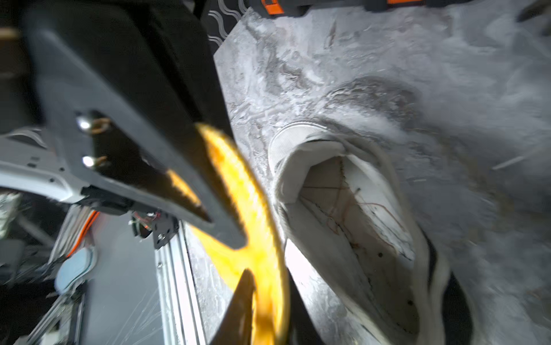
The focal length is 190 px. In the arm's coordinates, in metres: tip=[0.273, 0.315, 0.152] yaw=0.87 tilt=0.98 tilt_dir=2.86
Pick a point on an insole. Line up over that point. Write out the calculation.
Insole: at (247, 209)
Where the gripper would land: (337, 266)
Offset right in the image ≈ 0.012 m, ignoring height (the point only appears left of the landing spot because of the viewpoint)
Offset up in the image ≈ 0.025 m
Image right, in the arm's axes = (cos(yaw), sin(yaw)) = (cos(0.87), sin(0.87)) = (0.645, 0.764)
Image up, in the arm's axes = (-sin(yaw), cos(yaw)) = (-0.764, 0.645)
Move = offset right × image right + offset up × image up = 0.012 × (0.645, 0.764) + 0.025 × (-0.764, 0.645) = (-0.011, 0.025) m
Target = tip + move = (0.273, 0.315) + (-0.011, 0.025) = (0.262, 0.340) m
Distance to move = √((-0.011)² + 0.025²) = 0.027 m
Lined up before moving (within 0.02 m)? 0.027 ≥ 0.02, so no
